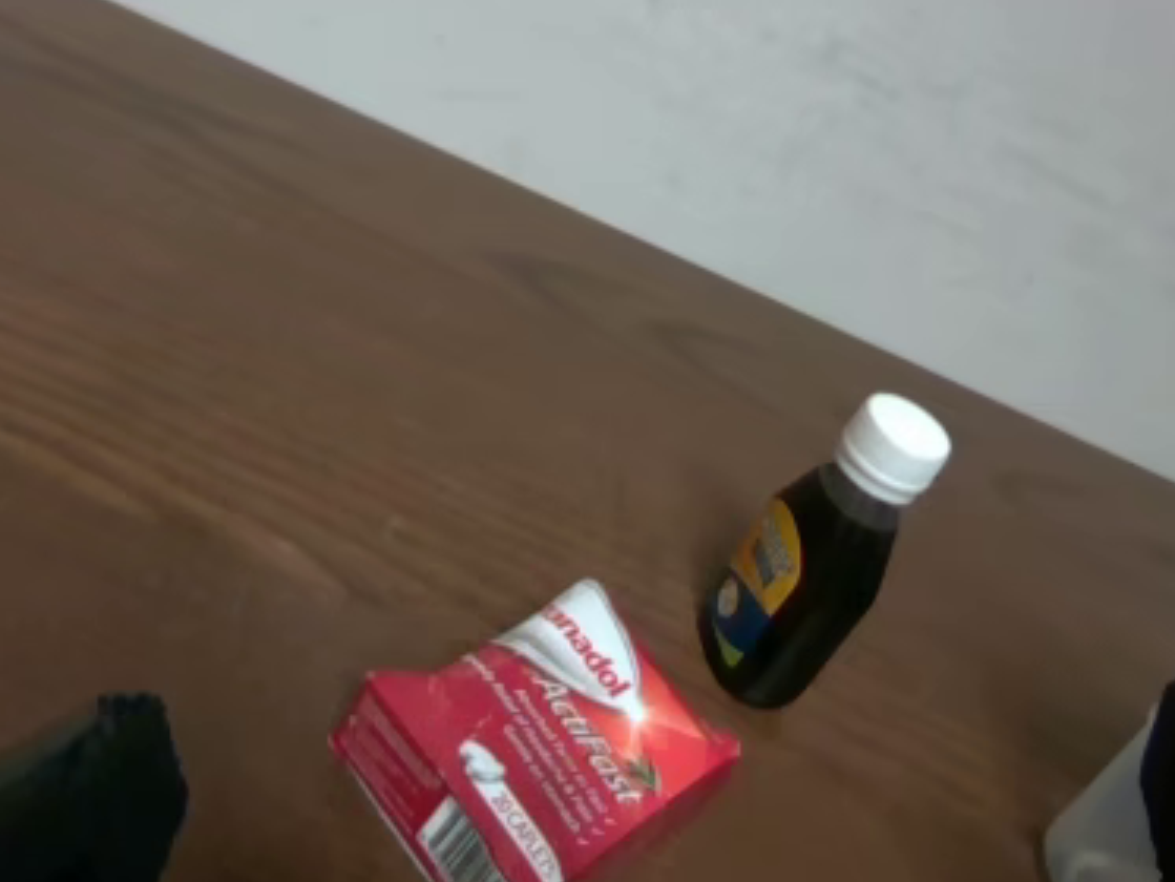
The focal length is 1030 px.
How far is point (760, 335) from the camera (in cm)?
58.2
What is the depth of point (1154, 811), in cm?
9.4
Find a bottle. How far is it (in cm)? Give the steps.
Location: (789, 600)
Endpoints: (765, 509), (876, 586)
Size in the image = √((876 − 765)² + (586 − 509)²) = 135 px
True size ≈ 4.2 cm
Depth = focal length × true size ÷ size in the image = 1030 × 4.2 ÷ 135 = 32.0 cm
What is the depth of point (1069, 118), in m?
0.56
